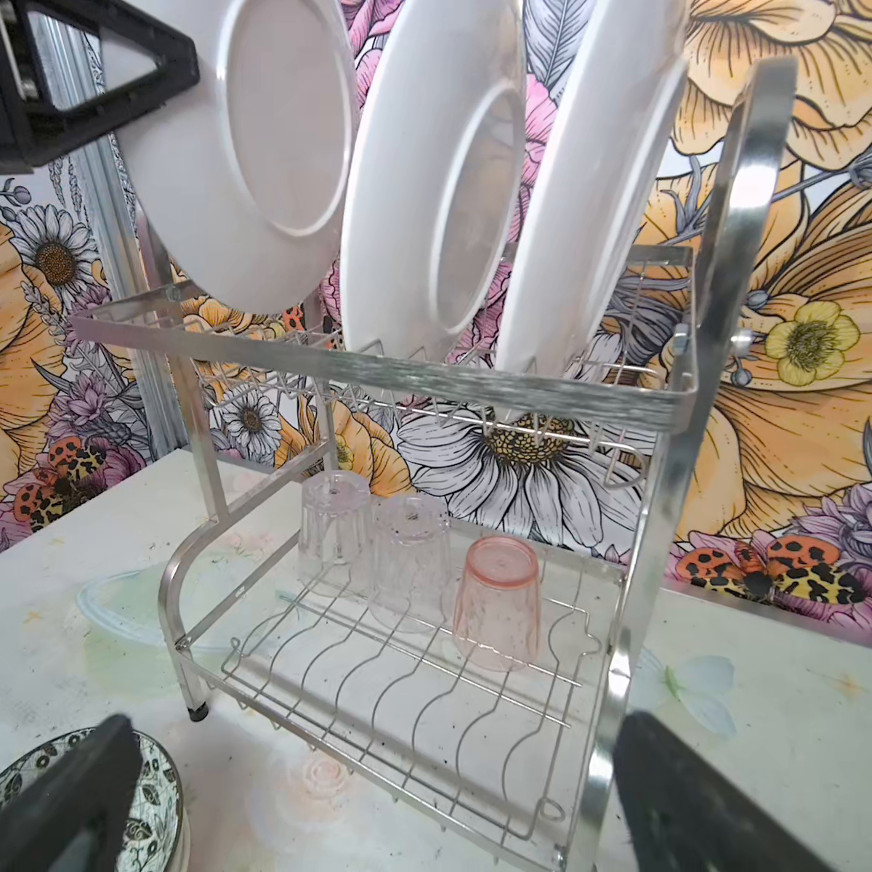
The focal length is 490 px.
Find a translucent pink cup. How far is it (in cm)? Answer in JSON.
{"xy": [499, 594], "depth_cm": 36.3}
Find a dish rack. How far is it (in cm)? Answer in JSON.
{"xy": [479, 746], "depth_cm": 39.7}
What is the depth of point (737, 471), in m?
0.481
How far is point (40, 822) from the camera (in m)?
0.067
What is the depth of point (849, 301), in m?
0.390
